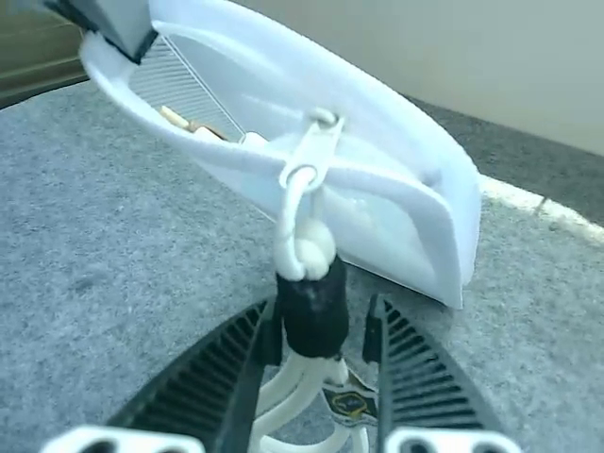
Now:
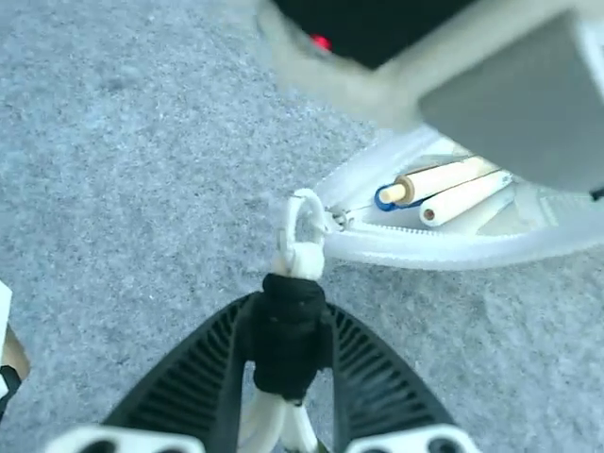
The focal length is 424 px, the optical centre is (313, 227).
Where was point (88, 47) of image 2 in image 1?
[57, 249]
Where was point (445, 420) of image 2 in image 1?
on the gripper
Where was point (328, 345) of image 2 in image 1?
on the gripper
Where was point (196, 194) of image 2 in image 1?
hidden
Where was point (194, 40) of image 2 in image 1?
[163, 220]
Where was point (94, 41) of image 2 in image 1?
[64, 241]
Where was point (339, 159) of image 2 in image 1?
hidden
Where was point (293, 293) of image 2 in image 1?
moved
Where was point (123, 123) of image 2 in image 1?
[91, 324]
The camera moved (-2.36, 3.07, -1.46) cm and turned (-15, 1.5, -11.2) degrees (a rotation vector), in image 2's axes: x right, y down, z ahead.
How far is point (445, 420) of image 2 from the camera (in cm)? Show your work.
In image 1: it moves with the camera, so can't triangulate
Depth ≈ 7.9 cm
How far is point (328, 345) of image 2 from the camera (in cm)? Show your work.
In image 1: it moves with the camera, so can't triangulate
Depth ≈ 10.8 cm
